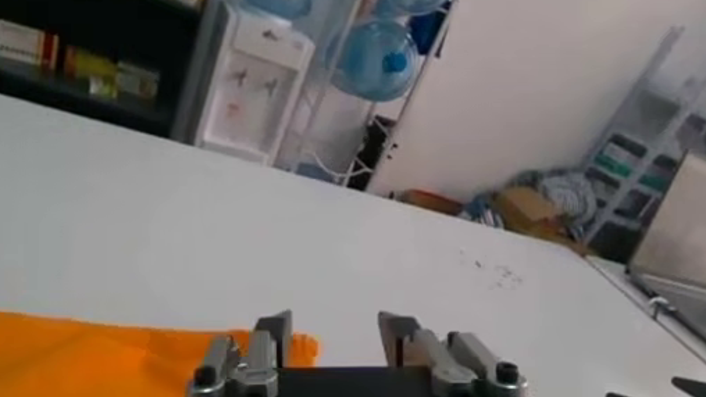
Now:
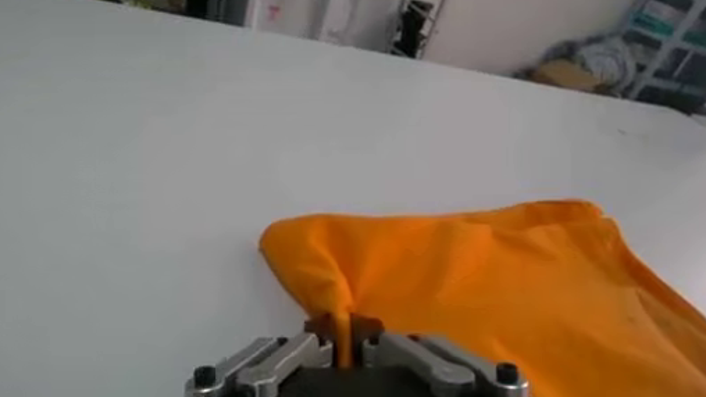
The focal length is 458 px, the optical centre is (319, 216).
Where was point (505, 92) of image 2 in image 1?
[362, 210]
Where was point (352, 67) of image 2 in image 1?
[188, 168]
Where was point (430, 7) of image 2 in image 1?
[392, 124]
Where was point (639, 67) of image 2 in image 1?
[600, 203]
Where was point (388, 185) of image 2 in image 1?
[101, 289]
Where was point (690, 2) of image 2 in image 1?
[643, 149]
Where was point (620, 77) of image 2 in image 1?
[581, 210]
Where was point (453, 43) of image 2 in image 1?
[416, 160]
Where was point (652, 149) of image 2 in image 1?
[504, 285]
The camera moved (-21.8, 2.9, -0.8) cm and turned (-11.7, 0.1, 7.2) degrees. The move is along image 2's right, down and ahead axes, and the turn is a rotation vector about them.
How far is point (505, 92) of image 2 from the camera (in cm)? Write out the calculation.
In image 1: (362, 210)
Lens distortion: small
Corrected for the turn = (362, 210) rotated by (11.7, -0.1, -7.2) degrees = (355, 110)
Disparity in x = 355 − 505 = -150 px
Pixels from centre = 355 − 319 = 36 px
Depth = (focal length × move right − pixels from centre × move ahead) ÷ disparity = (458 × (-21.8) − 36 × (-0.8)) ÷ (-150) = (-9984.4 − (-28.8)) ÷ (-150) = -9955.6 ÷ (-150) = 66.4 cm
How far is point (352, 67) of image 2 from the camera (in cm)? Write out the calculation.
In image 1: (188, 168)
Lens distortion: small
Corrected for the turn = (188, 168) rotated by (11.7, -0.1, -7.2) degrees = (171, 88)
Disparity in x = 171 − 352 = -181 px
Pixels from centre = 171 − 319 = -148 px
Depth = (focal length × move right − pixels from centre × move ahead) ÷ disparity = (458 × (-21.8) − (-148) × (-0.8)) ÷ (-181) = (-9984.4 − 118.4) ÷ (-181) = -10102.8 ÷ (-181) = 55.8 cm
